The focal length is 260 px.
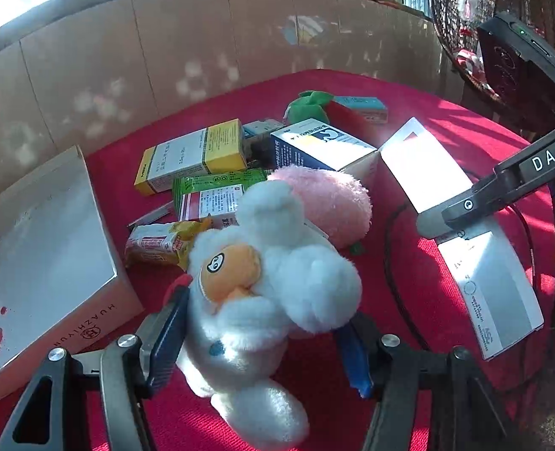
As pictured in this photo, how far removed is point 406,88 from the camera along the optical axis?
0.471 meters

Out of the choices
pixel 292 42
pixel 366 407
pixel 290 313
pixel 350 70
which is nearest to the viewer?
pixel 290 313

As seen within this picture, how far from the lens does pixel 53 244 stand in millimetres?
200

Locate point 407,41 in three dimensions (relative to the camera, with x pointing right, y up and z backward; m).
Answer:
(0.687, 0.920, -0.959)

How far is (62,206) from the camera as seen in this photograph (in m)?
0.245

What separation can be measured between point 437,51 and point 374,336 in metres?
2.186

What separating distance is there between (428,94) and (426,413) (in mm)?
581

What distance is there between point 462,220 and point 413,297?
0.203 feet

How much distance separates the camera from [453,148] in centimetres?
28.8

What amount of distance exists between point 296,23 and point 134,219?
0.603 metres

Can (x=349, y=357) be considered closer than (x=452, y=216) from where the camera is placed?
Yes

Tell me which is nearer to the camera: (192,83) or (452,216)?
(452,216)

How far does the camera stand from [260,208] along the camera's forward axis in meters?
0.093

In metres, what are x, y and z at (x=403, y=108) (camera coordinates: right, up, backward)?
(0.223, 0.199, -0.383)

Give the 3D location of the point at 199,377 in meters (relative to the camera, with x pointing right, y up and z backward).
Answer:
(-0.032, -0.064, -0.093)

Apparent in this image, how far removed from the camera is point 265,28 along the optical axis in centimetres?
46.2

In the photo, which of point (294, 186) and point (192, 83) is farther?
point (192, 83)

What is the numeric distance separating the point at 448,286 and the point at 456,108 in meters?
0.444

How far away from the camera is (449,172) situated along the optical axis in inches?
5.57

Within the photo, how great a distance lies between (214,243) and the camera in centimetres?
11.2

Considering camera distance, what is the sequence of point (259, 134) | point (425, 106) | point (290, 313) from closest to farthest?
point (290, 313) < point (259, 134) < point (425, 106)

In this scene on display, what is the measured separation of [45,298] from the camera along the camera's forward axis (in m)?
0.153

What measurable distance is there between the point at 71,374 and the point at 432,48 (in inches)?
81.73
